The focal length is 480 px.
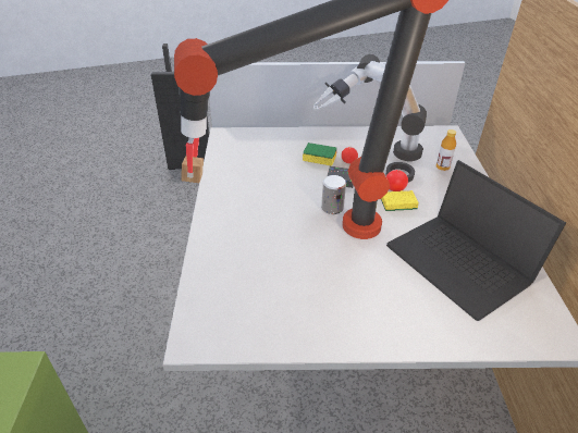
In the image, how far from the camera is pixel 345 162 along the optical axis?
1.772 meters

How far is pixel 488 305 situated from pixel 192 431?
1159 mm

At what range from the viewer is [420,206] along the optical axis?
1593 mm

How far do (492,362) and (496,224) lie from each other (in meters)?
0.400

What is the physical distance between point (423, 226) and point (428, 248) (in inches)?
3.82

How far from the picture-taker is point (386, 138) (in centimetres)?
126.7

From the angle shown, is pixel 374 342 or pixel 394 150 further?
pixel 394 150

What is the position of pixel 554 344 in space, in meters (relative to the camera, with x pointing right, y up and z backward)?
(0.649, -0.312, -1.190)

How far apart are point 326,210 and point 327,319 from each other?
0.422m

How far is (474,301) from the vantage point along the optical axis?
4.175 ft

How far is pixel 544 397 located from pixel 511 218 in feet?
2.278

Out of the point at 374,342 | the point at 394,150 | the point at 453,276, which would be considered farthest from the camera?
the point at 394,150

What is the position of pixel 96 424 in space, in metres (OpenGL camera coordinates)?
(-0.718, -0.776, -1.787)

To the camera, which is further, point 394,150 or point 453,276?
point 394,150

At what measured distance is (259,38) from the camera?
3.355 ft

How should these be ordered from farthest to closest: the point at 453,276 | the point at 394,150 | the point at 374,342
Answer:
the point at 394,150, the point at 453,276, the point at 374,342

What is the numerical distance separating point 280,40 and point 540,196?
1.074 meters

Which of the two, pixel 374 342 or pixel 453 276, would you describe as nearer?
pixel 374 342

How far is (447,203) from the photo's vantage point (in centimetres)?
148.8

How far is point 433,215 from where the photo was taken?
1556 millimetres

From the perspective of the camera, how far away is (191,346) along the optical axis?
117.1 cm

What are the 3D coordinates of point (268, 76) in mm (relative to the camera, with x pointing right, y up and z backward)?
(-85, 578, -1957)

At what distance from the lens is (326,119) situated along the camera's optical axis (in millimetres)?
2093
